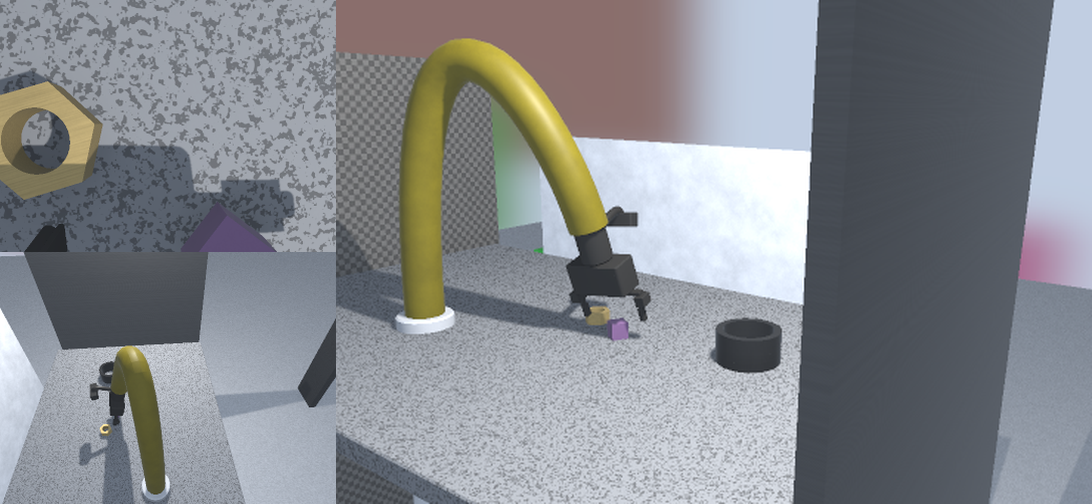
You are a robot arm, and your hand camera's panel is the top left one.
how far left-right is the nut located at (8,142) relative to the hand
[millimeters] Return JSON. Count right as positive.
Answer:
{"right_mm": -75}
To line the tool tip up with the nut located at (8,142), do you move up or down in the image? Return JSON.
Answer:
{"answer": "up"}
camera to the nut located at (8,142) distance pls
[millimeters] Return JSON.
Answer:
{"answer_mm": 146}
